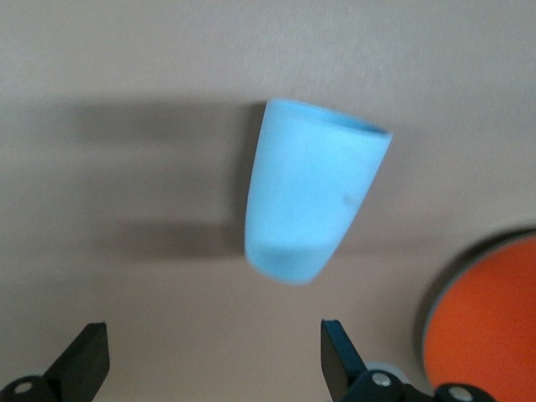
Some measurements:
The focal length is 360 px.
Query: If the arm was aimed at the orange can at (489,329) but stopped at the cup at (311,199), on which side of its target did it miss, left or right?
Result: left
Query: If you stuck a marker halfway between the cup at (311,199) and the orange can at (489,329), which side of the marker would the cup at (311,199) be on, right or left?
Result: left
